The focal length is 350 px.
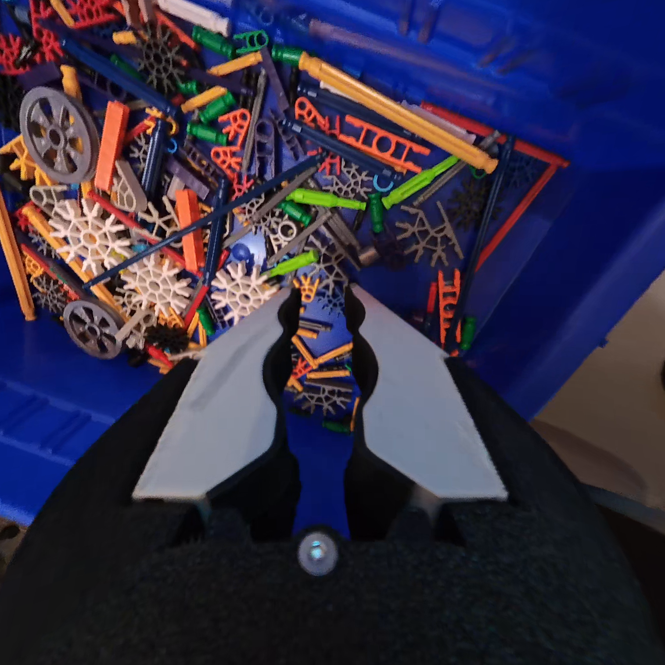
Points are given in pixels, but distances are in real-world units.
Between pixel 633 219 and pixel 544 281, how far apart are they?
0.121 ft

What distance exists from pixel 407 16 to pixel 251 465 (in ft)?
0.36

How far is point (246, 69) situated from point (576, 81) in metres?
0.12

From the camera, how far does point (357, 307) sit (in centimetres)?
12.0

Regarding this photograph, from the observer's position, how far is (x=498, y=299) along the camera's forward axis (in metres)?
0.17

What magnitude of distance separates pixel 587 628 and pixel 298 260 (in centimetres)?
15.1

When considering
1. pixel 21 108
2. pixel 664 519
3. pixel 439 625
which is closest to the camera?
pixel 439 625

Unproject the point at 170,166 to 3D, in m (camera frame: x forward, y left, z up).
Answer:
(0.156, 0.073, 0.075)

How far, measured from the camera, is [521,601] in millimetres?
48

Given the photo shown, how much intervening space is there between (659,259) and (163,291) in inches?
8.14

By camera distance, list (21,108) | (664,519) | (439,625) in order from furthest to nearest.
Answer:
(21,108) > (664,519) > (439,625)

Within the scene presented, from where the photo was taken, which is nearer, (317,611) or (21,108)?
(317,611)

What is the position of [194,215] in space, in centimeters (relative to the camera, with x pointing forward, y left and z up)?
(16.7, 6.7, 5.6)

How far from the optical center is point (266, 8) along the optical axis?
0.370 ft

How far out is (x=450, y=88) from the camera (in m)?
0.12

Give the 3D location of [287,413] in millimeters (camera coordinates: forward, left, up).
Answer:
(224, 29, -51)

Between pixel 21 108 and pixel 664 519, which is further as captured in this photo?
pixel 21 108

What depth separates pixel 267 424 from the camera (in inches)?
2.99

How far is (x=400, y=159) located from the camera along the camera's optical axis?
148mm

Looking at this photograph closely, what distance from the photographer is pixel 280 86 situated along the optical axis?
0.14 metres

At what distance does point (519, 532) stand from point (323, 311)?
0.470ft

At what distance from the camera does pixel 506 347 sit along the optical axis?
15.9 centimetres
